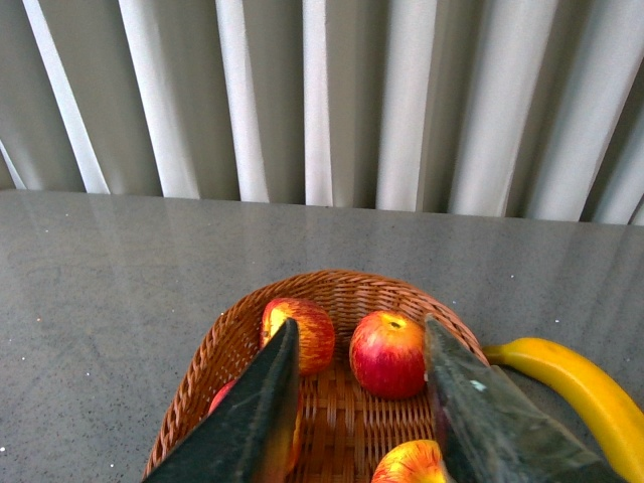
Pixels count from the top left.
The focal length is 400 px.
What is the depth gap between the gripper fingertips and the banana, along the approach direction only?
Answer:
13.0 cm
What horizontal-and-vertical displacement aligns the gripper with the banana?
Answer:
Right: 22.3 cm, then down: 20.5 cm
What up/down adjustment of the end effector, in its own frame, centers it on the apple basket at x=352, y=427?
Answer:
Down: 21.9 cm
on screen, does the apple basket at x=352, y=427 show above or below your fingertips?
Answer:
Below
